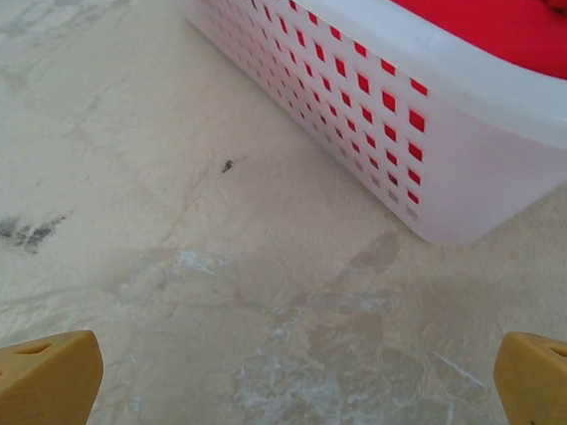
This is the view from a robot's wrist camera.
Which lies at the greater depth: the spot at [136, 406] or the spot at [98, 32]? -> spot at [98, 32]
Determine whether the spot at [122, 267] is located at a distance greater than 20 cm from the camera. Yes or no? -> No
Which object has the greater depth, the spot at [456, 209] or the spot at [259, 86]? -> spot at [259, 86]
What depth does the camera see the spot at [405, 134] at in centimetres? No need to be exact. -> 11
What's the camera depth reading for the spot at [187, 317] in centimetres? No need to be exact. -> 15
How far apart, point to point, are the spot at [456, 209] and the spot at [405, 134] in centimetres? No need to be exact. -> 3
